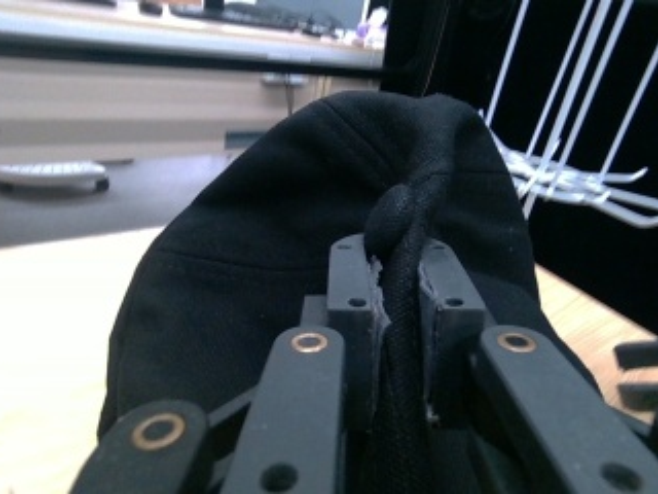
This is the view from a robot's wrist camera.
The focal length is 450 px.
<question>Of the two, the spot at pixel <251, 83> and the spot at pixel <543, 68>, which is closest to the camera? Reply in plain English.</question>
<answer>The spot at pixel <543, 68>, by the look of it.</answer>
<question>Of the two, the spot at pixel <457, 357> and the cap @ <264, 256>, which is closest to the camera? Reply in plain English.</question>
<answer>The spot at pixel <457, 357>, by the look of it.</answer>
<question>Of the two, the spot at pixel <163, 95> and the spot at pixel <258, 122>, which is closest to the camera? Reply in plain English.</question>
<answer>The spot at pixel <163, 95>, by the look of it.</answer>
<question>Of the two, the spot at pixel <132, 114> and the spot at pixel <21, 369>, which is closest to the camera? Reply in plain English.</question>
<answer>The spot at pixel <21, 369>, by the look of it.</answer>
<question>Distance, the spot at pixel <163, 95> to the cap @ <264, 256>? Reply in plain English.</question>
<answer>Around 1.45 m, point to point.</answer>
<question>What's the spatial distance between the spot at pixel <251, 83> and the spot at pixel <132, 114>? Reply in plain English.</question>
<answer>I get 0.41 m.</answer>
<question>Report the point-to-point distance between the spot at pixel <543, 68> and the spot at pixel <258, 122>. Reply in plain English.</question>
<answer>Best guess: 0.99 m.</answer>
<question>What's the distance between the spot at pixel <21, 369> and the spot at pixel <457, 357>? Reply in plain English.</question>
<answer>That's roughly 0.38 m.</answer>
